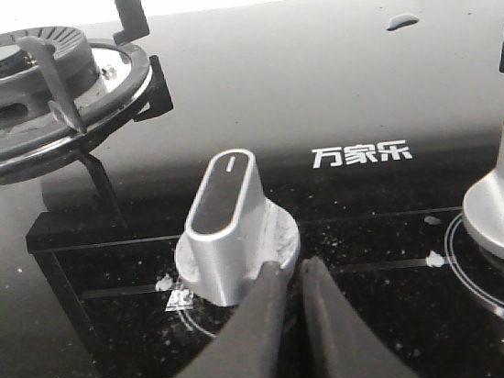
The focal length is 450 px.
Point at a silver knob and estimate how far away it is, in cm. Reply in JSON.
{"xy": [230, 225], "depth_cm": 12.7}
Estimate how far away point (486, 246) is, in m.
0.15
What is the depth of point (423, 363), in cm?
13.2
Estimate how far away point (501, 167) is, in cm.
14.9
